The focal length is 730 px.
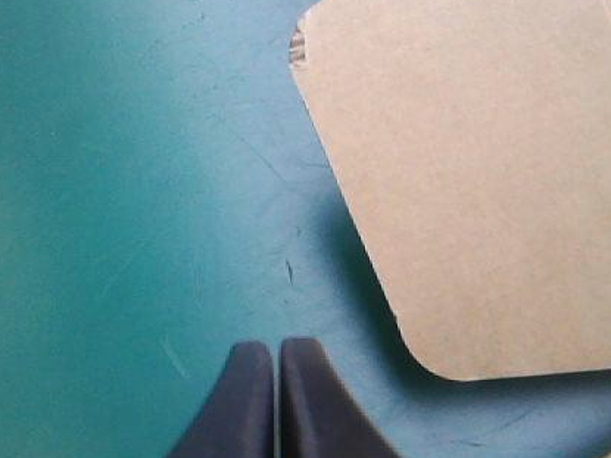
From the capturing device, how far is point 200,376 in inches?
10.57

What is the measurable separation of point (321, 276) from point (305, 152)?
0.175ft

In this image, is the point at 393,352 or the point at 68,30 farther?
the point at 68,30

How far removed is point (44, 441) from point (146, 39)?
174mm

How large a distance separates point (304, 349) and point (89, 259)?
19.5cm

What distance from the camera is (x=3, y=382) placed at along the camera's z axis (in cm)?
27.1

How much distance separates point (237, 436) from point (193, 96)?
0.241 m

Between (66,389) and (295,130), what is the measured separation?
0.444ft

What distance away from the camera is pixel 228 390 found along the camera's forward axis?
0.098m

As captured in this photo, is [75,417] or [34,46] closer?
[75,417]

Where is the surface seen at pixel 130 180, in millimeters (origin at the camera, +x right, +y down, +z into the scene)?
(-73, -20, 298)

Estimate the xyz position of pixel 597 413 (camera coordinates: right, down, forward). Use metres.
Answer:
(0.098, 0.062, 0.257)

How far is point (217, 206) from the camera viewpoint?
0.957 feet

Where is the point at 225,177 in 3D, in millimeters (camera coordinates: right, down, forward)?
(-33, -21, 296)

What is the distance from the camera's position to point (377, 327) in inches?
10.68

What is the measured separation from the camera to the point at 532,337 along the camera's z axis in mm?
187

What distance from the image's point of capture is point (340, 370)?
0.267 m

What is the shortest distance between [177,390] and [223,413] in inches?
7.17

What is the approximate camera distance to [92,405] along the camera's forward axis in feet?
0.875

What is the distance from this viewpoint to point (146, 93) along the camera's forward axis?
12.28 inches
